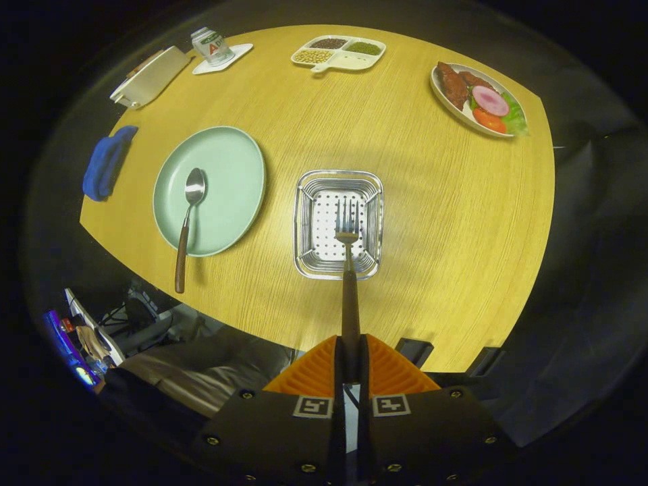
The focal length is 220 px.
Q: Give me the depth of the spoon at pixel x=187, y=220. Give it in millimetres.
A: 278
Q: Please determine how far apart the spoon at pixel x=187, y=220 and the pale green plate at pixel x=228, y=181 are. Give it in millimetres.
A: 87
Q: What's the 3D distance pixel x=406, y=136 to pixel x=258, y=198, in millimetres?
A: 231
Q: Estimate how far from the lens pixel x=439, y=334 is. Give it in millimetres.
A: 281
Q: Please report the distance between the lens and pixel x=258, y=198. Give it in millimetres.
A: 280
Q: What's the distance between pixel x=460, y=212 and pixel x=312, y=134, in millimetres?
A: 245
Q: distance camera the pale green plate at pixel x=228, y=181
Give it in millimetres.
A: 290
